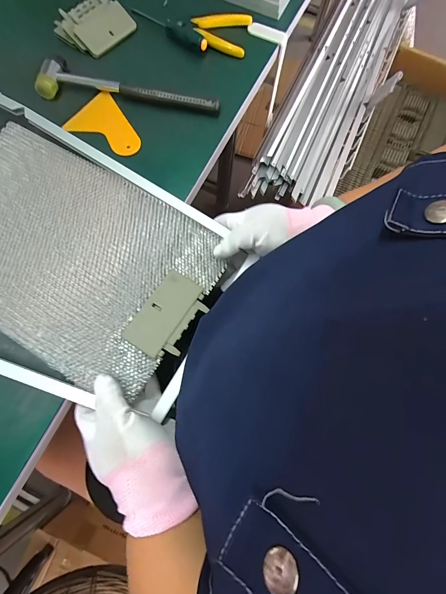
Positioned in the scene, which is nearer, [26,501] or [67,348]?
[67,348]

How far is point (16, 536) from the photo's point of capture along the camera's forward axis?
69.3 centimetres

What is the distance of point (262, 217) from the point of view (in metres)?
0.29

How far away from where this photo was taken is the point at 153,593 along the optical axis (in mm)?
201

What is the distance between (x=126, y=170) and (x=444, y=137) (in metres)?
0.94

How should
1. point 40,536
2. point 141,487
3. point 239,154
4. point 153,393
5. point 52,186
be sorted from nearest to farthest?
point 141,487 → point 153,393 → point 52,186 → point 40,536 → point 239,154

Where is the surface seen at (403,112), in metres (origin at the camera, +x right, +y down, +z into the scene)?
(0.479, -0.491, 0.788)

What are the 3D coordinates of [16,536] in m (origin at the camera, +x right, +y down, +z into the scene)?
(-0.483, 0.562, 0.693)

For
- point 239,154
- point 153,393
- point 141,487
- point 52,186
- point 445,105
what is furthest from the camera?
point 239,154

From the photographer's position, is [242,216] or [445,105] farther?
[445,105]

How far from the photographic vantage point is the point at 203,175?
41.5 centimetres

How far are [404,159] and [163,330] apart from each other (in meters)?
0.79

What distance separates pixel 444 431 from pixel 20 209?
1.388 feet

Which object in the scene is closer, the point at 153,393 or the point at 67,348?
the point at 67,348

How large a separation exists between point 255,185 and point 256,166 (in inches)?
1.35

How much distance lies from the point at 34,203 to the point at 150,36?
326 mm

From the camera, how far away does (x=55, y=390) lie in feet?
0.88

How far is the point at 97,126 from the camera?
39.2 cm

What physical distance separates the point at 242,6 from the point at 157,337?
552 mm

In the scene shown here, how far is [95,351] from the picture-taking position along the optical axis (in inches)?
11.32

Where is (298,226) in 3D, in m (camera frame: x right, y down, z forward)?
(0.071, -0.066, 0.279)

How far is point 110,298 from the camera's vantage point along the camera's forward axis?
0.30m

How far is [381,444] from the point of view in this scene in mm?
115
